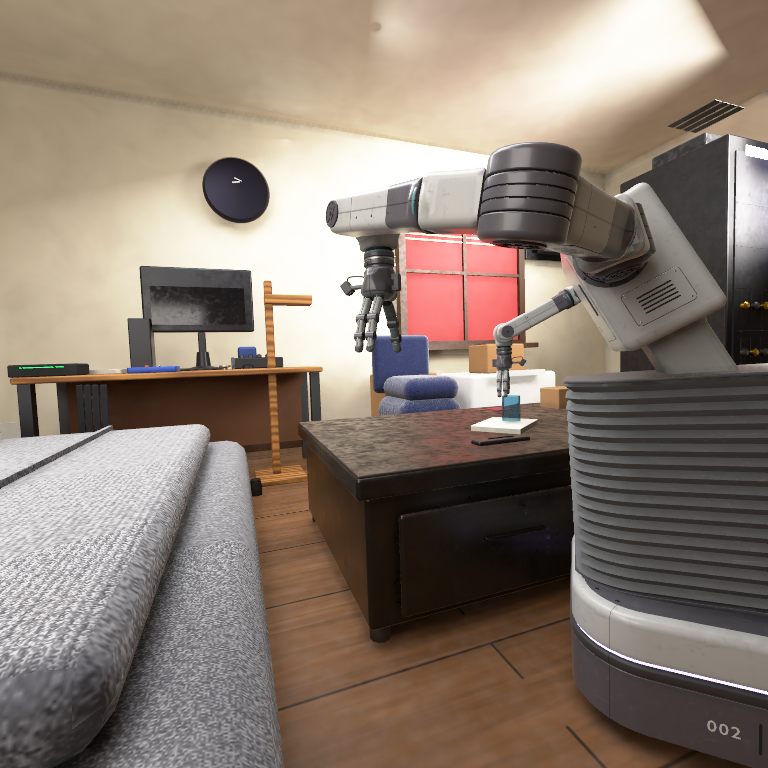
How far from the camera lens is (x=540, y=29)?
8.633 ft

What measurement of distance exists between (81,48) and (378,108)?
6.801 ft

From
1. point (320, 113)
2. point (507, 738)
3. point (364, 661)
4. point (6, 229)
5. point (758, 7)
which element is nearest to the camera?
point (507, 738)

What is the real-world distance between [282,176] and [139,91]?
1152 millimetres

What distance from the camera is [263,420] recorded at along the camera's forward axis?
10.047 ft

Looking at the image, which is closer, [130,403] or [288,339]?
[130,403]

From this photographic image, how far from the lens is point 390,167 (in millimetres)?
3893

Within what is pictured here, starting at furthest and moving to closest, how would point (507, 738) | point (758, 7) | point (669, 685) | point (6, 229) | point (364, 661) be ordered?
point (6, 229)
point (758, 7)
point (364, 661)
point (507, 738)
point (669, 685)

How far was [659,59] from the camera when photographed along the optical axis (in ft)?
9.641

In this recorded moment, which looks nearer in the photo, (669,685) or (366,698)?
(669,685)

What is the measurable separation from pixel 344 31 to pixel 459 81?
0.972 m

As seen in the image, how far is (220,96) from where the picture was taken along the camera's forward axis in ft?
10.434

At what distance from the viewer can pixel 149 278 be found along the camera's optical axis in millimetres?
2753

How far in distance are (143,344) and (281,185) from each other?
6.059 feet

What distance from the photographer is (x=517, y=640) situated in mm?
1070

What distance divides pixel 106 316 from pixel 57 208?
0.838m

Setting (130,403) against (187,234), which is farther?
(187,234)

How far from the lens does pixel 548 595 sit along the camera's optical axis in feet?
4.150

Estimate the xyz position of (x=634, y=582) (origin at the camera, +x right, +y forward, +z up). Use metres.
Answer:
(0.511, 0.829, -0.405)

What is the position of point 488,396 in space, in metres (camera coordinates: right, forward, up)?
(0.770, 2.994, -0.092)

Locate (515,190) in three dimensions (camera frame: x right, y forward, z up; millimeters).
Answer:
(138, 426, 203)

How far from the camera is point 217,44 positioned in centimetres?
266.5

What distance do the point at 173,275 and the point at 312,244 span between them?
50.87 inches
